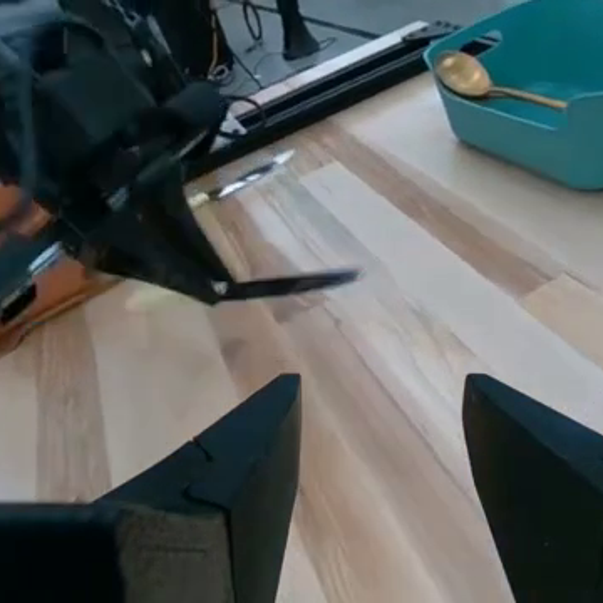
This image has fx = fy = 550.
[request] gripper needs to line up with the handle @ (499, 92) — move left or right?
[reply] Right
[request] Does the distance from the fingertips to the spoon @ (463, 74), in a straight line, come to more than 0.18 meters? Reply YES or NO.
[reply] YES
